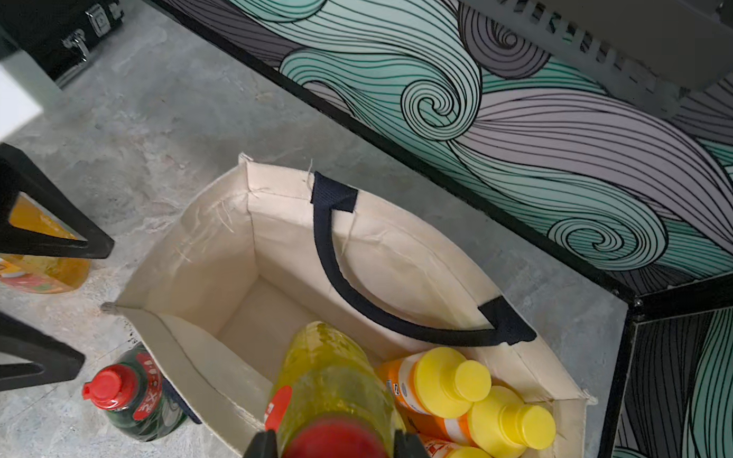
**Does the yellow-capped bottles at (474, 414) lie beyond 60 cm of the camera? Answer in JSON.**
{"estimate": false}

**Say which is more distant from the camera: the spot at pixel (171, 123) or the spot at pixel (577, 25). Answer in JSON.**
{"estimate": "spot at pixel (171, 123)"}

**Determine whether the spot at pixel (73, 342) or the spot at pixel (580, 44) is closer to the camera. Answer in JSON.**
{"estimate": "spot at pixel (580, 44)"}

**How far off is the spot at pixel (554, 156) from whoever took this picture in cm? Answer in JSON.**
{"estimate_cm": 54.6}

